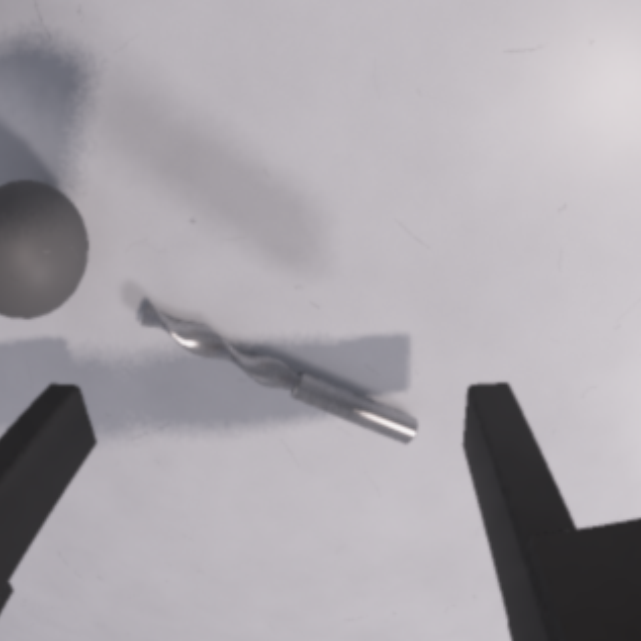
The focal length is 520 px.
1. Sideways and up-down adjustment to point the claw at the ball at (23, 249)?
left by 0.060 metres and up by 0.048 metres
2. Gripper-frame vertical error to point (294, 627)?
down by 0.159 metres
3. how much do i slide the jaws over and up or down so they're lined up on point (637, 136)
right by 0.108 metres and up by 0.072 metres
4. Ignoring left-right and up-down, how far ahead of the fingers along the approach axis is point (294, 627)?
approximately 0.040 metres
5. Say how far the tool tip is from the drill bit at (288, 379).
approximately 0.030 metres
